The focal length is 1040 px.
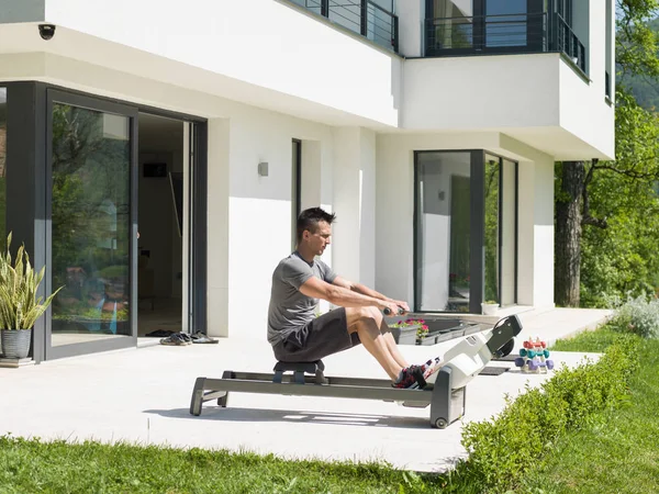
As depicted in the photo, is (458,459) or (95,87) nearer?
(458,459)

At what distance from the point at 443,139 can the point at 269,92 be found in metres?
5.60

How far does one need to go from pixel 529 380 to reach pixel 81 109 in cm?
561

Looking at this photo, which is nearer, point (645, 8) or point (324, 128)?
point (324, 128)

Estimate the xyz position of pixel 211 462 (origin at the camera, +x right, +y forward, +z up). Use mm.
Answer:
(-690, 6055, -1262)

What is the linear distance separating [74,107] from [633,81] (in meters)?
64.4

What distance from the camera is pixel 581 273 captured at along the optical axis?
131 ft

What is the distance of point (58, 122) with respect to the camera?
11.0 metres

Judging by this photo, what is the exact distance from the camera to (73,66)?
1081 cm

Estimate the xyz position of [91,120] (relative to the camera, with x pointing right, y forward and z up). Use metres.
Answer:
(-2.65, 11.54, 1.41)

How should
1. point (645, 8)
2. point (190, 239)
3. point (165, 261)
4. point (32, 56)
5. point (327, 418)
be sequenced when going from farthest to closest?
point (645, 8) → point (165, 261) → point (190, 239) → point (32, 56) → point (327, 418)

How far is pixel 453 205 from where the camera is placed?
18.3 m

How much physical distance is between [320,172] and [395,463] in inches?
421

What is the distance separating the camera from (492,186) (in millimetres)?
19281

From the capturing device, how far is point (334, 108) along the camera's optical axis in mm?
14586

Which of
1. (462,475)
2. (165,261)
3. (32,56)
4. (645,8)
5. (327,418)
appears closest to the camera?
(462,475)

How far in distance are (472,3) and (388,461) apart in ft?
41.6

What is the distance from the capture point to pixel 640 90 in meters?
70.2

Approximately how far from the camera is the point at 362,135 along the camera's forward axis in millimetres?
17016

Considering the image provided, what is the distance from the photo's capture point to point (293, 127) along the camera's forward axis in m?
15.7

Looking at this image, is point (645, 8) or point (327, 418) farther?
point (645, 8)

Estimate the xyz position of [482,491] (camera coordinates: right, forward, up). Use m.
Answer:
(0.82, 5.52, -1.30)

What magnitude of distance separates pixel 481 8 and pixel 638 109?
50.2 feet
